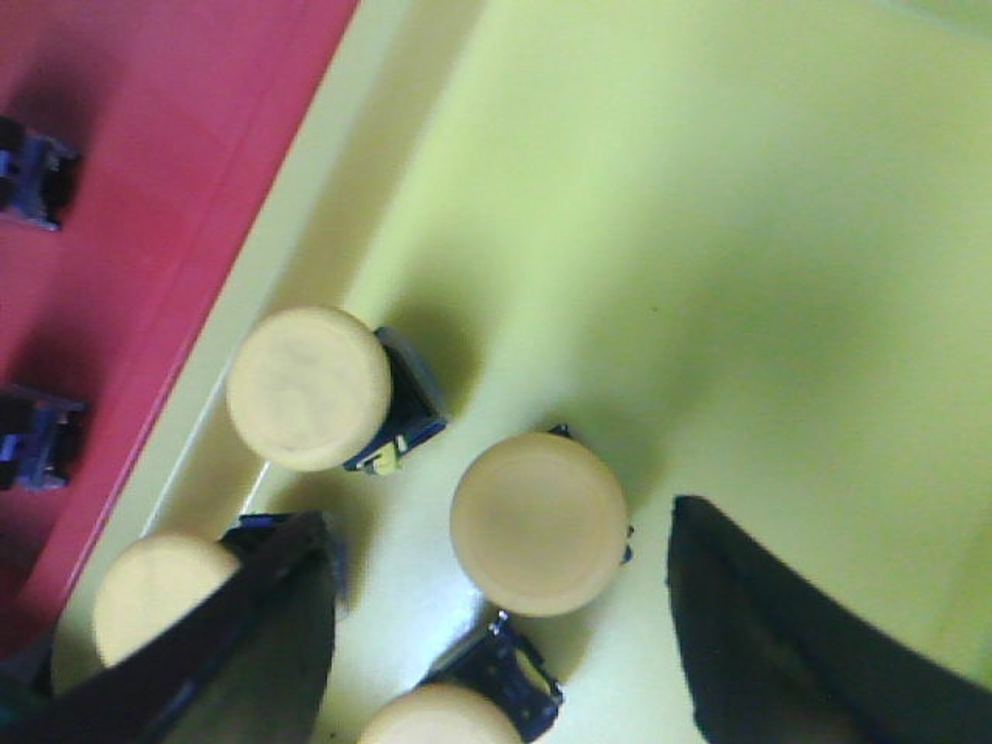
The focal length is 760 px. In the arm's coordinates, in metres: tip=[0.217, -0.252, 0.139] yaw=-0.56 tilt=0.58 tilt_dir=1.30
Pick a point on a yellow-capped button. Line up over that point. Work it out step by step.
Yellow-capped button: at (538, 510)
Spot straight below the gripper: (552, 544)
Error right in the picture ~ -0.003 m
Error up in the picture ~ 0.007 m
Picture right, in the arm's axes = (cos(yaw), sin(yaw)) = (cos(-0.56), sin(-0.56)) = (0.847, -0.531)
Picture up, in the arm's axes = (-sin(yaw), cos(yaw)) = (0.531, 0.847)
Move = error right * picture right + error up * picture up = -0.003 * (0.847, -0.531) + 0.007 * (0.531, 0.847) = (0.001, 0.008) m
New position = tip + move = (0.217, -0.252) + (0.001, 0.008) = (0.218, -0.244) m
Distance to move = sqrt(0.001**2 + 0.008**2) = 0.008 m
Lined up before moving (within 0.02 m)? 0.008 < 0.02, so yes
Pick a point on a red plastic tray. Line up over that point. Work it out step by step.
Red plastic tray: at (180, 96)
Spot straight below the gripper: (552, 544)
Error right in the picture ~ -0.133 m
Error up in the picture ~ 0.150 m
Picture right, in the arm's axes = (cos(yaw), sin(yaw)) = (cos(-0.56), sin(-0.56)) = (0.847, -0.531)
Picture up, in the arm's axes = (-sin(yaw), cos(yaw)) = (0.531, 0.847)
Move = error right * picture right + error up * picture up = -0.133 * (0.847, -0.531) + 0.150 * (0.531, 0.847) = (-0.033, 0.198) m
New position = tip + move = (0.217, -0.252) + (-0.033, 0.198) = (0.184, -0.054) m
Distance to move = sqrt((-0.033)**2 + 0.198**2) = 0.201 m
Lined up before moving (within 0.02 m)? 0.201 >= 0.02, so no
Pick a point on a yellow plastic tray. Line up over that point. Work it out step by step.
Yellow plastic tray: at (687, 231)
Spot straight below the gripper: (552, 544)
Error right in the picture ~ 0.037 m
Error up in the picture ~ 0.090 m
Picture right, in the arm's axes = (cos(yaw), sin(yaw)) = (cos(-0.56), sin(-0.56)) = (0.847, -0.531)
Picture up, in the arm's axes = (-sin(yaw), cos(yaw)) = (0.531, 0.847)
Move = error right * picture right + error up * picture up = 0.037 * (0.847, -0.531) + 0.090 * (0.531, 0.847) = (0.079, 0.057) m
New position = tip + move = (0.217, -0.252) + (0.079, 0.057) = (0.296, -0.195) m
Distance to move = sqrt(0.079**2 + 0.057**2) = 0.097 m
Lined up before moving (within 0.02 m)? 0.097 >= 0.02, so no
